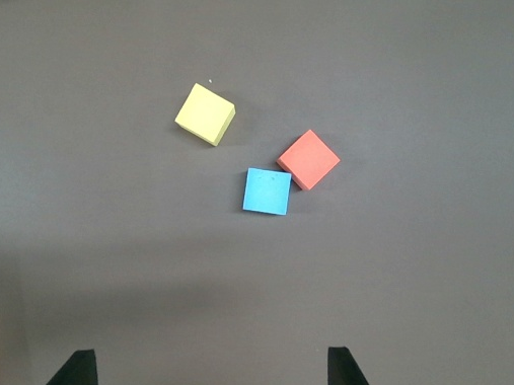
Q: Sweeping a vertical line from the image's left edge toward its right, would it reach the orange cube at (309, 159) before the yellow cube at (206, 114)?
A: no
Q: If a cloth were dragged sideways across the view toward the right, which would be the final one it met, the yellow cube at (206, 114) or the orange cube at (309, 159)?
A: the orange cube
